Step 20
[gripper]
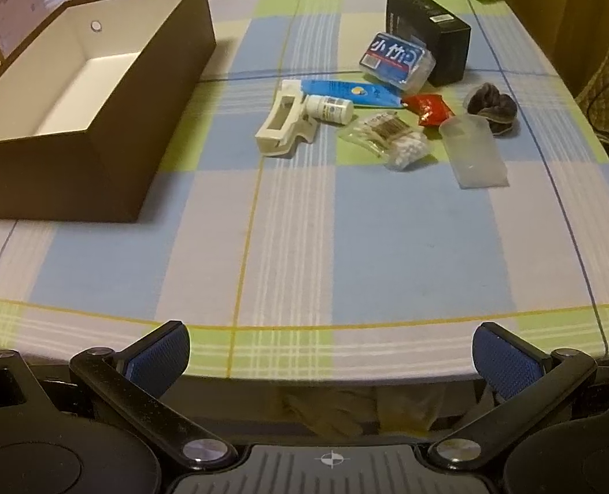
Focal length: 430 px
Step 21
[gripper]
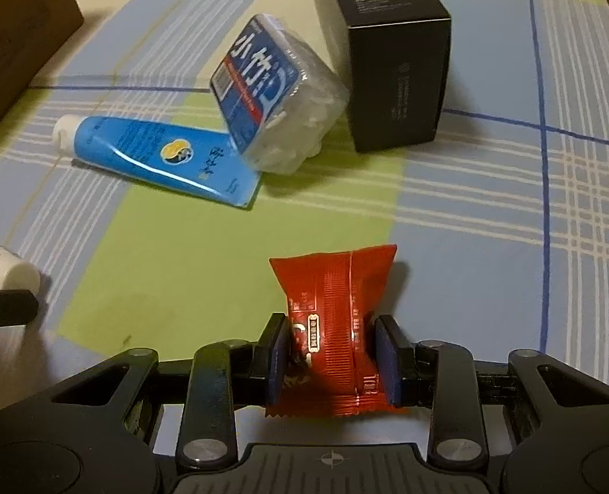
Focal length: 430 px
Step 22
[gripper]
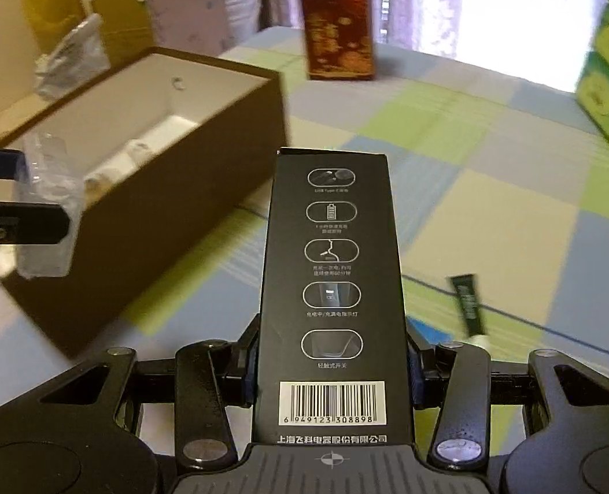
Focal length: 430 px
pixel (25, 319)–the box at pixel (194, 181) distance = 22.2 cm.
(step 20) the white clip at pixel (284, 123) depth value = 42.0 cm.
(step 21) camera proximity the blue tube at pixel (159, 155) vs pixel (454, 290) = Pixel (454, 290).
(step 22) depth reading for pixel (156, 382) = 8.6 cm.
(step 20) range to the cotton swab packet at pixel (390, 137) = 39.1 cm.
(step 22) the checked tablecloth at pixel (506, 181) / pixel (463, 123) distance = 11.8 cm.
